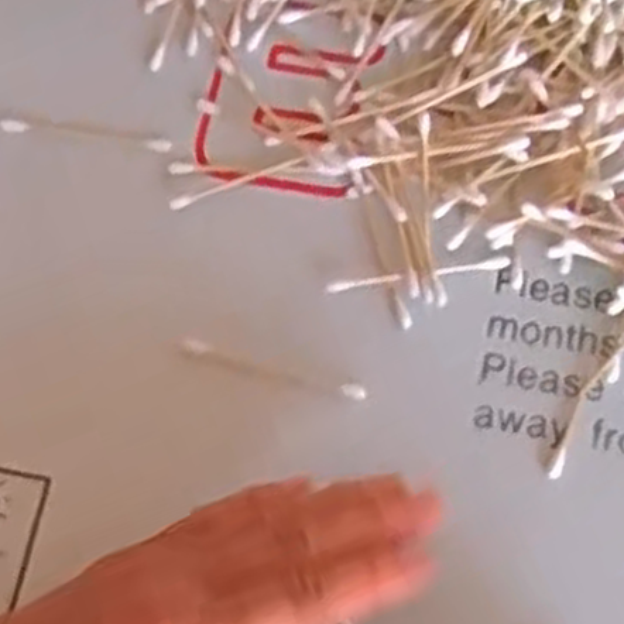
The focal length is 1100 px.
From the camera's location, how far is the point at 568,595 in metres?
0.38

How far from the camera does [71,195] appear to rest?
44.8 centimetres

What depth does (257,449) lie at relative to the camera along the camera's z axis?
0.40 metres

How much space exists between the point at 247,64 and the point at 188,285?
105mm

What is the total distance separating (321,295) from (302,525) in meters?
0.11

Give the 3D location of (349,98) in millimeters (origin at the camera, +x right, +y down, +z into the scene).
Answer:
(15, -86, 464)

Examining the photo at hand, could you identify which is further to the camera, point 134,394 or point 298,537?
point 134,394

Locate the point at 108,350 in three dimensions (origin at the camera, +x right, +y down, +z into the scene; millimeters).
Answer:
(-77, 15, 414)

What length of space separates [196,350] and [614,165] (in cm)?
17.8

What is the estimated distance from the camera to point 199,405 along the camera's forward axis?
1.332 feet

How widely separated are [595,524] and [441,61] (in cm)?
19.6

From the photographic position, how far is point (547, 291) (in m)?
0.43

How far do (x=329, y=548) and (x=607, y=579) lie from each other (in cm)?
11.5

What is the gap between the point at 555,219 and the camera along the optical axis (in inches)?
16.81

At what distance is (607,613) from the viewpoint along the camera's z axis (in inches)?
14.99

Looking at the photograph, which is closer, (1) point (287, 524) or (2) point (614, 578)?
(1) point (287, 524)

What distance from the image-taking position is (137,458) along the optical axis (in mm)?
396

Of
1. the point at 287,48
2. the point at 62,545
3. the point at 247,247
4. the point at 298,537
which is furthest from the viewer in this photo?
the point at 287,48

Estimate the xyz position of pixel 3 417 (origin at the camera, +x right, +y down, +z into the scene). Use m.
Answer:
(-0.115, 0.039, 0.405)

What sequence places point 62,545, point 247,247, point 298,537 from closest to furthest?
point 298,537
point 62,545
point 247,247

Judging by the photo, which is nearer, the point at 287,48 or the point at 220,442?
the point at 220,442

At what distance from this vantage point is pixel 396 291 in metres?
0.42

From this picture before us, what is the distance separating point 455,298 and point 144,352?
0.391 ft
